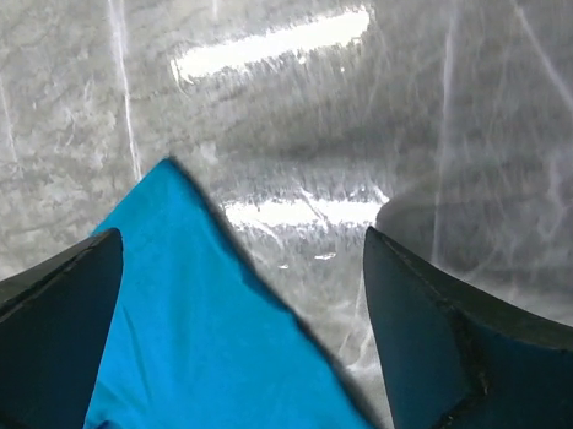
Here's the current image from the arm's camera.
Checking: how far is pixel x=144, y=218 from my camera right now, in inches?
Its depth is about 7.7 inches.

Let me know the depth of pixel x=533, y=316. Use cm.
Depth: 8.4 centimeters.

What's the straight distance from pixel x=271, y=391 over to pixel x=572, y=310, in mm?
My estimate is 120 millimeters.

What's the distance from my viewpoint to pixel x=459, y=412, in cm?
8.1 centimeters from the camera.

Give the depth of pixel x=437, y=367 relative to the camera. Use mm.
90 millimeters, roughly.

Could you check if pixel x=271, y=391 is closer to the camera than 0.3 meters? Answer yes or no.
yes

